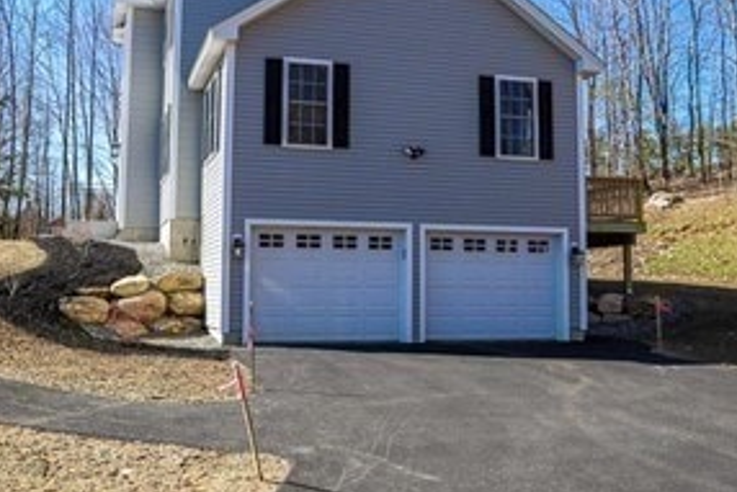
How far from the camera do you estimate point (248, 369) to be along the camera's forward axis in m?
11.9

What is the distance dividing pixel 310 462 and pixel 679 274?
17.6 metres

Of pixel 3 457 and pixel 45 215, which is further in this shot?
pixel 45 215

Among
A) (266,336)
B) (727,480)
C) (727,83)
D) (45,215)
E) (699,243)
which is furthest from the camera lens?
(45,215)

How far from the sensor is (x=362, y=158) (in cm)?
1488

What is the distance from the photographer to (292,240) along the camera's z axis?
47.9 ft

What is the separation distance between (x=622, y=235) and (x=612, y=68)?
1841 centimetres

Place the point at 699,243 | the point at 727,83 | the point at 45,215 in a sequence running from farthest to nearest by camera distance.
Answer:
the point at 45,215
the point at 727,83
the point at 699,243

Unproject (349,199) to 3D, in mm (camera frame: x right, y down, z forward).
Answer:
(-317, -787, 14772)

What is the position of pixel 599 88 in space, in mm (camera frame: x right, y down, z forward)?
(9130, -6239, 34723)

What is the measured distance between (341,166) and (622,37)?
2338 centimetres

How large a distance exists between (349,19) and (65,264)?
7.19 m

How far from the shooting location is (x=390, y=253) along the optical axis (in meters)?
15.1

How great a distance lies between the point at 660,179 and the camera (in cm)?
3387

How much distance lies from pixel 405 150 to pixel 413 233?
4.64 feet

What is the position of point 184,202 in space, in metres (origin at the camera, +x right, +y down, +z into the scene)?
(-3.51, -0.85, 16.95)

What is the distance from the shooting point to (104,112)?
36.7m

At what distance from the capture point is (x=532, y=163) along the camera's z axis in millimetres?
15760

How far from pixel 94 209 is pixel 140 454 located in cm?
3292

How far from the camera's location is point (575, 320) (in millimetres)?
15875

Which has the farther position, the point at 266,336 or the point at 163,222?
the point at 163,222

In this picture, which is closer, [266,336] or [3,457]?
[3,457]

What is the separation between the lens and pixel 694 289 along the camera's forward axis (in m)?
19.9
